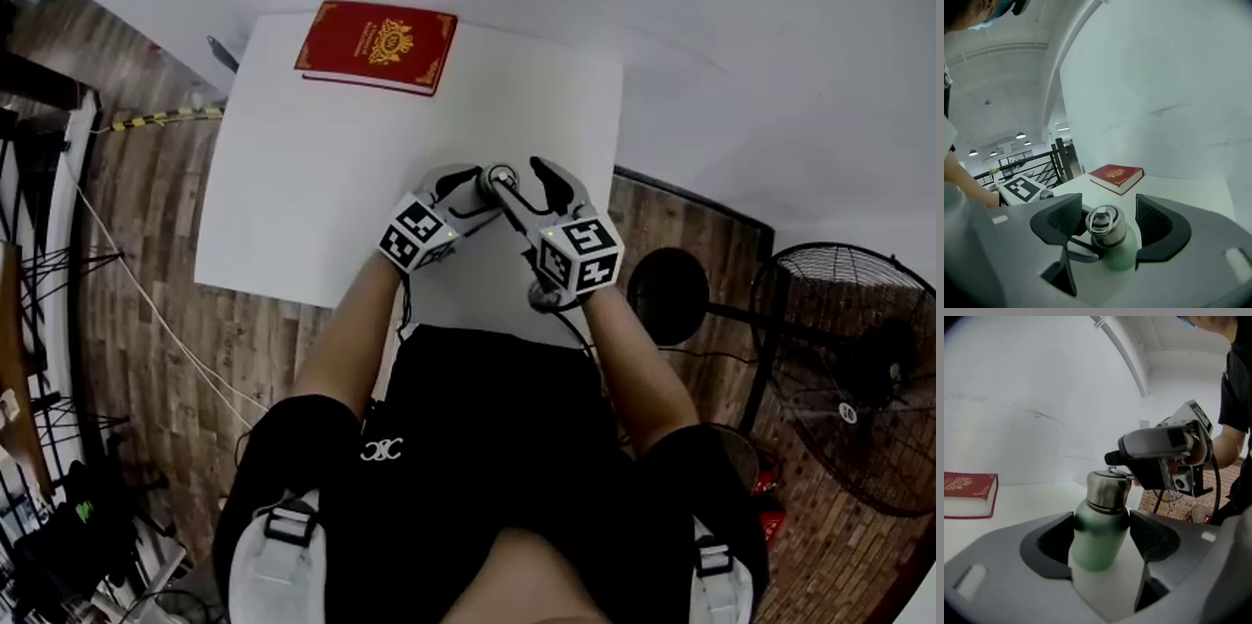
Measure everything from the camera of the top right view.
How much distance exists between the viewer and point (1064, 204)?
0.227 ft

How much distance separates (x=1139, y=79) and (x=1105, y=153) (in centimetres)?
48.0

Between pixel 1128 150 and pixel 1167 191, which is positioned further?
pixel 1128 150

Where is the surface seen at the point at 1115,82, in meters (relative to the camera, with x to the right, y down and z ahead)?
(0.083, -0.379, 0.398)

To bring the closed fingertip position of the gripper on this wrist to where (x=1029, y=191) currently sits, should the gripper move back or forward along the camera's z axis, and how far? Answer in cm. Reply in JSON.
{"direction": "forward", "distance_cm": 3.3}

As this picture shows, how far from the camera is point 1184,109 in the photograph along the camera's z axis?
0.688 ft

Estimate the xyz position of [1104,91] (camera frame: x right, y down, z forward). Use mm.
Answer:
(31, -377, 475)

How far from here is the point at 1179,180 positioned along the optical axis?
0.28m

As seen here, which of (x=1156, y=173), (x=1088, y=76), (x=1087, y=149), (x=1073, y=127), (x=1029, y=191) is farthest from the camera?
(x=1073, y=127)

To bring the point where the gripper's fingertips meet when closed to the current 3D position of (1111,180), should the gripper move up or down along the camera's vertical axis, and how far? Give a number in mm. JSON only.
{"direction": "down", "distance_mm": 66}

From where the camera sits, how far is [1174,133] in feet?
0.87

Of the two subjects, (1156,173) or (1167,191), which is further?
(1156,173)

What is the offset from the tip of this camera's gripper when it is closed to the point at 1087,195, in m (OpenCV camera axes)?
(-0.059, 0.143, 0.299)

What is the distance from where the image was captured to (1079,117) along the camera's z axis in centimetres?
79.8

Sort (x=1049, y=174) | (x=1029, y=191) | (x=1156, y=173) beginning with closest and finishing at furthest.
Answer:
(x=1029, y=191)
(x=1156, y=173)
(x=1049, y=174)

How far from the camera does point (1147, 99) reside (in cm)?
30.5

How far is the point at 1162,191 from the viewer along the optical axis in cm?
27.0

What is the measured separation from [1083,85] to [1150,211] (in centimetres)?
82.9

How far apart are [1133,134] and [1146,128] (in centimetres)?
7.6

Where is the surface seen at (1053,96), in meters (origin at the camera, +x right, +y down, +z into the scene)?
(-0.945, -1.191, 1.616)

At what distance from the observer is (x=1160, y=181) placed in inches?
12.85

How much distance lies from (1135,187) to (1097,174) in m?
0.22

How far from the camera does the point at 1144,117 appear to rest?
1.132 feet

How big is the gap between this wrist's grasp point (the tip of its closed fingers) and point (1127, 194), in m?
0.27

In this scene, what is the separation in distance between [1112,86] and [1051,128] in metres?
4.31

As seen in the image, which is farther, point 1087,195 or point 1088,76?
point 1088,76

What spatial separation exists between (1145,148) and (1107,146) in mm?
265
